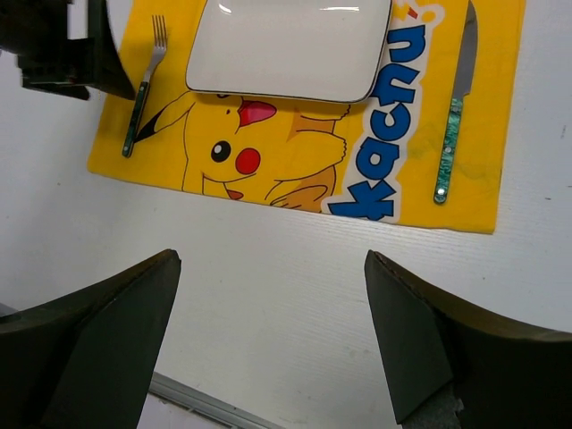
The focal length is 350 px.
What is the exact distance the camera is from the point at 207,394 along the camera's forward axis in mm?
419

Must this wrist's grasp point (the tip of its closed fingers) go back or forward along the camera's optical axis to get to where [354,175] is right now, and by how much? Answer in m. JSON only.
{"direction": "forward", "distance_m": 0.250}

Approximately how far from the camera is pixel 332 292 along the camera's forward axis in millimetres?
389

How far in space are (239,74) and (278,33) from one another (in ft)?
0.240

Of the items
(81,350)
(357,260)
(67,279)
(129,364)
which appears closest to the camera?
(81,350)

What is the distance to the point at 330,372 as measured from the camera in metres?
0.377

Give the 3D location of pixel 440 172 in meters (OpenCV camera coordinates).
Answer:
(0.162, -0.050, 0.367)

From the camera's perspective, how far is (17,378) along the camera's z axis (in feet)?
0.197

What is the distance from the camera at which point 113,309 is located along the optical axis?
93 mm

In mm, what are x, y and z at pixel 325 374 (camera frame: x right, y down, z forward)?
(43, 167, 378)

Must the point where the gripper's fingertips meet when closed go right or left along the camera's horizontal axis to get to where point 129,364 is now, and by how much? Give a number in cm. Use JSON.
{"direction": "left", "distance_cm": 4.0}

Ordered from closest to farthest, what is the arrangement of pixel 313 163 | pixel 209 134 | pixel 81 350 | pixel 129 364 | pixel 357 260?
1. pixel 81 350
2. pixel 129 364
3. pixel 357 260
4. pixel 313 163
5. pixel 209 134

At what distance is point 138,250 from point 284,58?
1.059 ft

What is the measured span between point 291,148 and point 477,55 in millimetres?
227

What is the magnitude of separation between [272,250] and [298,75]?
0.214 m

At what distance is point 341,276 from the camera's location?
0.388 metres

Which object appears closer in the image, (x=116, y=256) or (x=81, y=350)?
(x=81, y=350)

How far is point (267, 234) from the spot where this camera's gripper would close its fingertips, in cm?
27.6

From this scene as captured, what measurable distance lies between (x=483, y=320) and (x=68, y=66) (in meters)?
0.469

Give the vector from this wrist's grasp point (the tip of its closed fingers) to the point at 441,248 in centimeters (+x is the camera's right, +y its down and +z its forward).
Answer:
(16.6, 1.3, 21.0)

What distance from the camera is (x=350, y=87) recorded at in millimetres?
392

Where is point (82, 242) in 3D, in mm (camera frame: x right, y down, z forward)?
(-306, 34, 522)

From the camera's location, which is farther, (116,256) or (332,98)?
(116,256)

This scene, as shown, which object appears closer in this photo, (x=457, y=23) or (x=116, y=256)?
(x=457, y=23)

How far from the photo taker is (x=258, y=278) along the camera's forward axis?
420 mm

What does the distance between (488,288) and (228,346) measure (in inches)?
11.51

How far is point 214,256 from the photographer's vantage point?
1.459ft
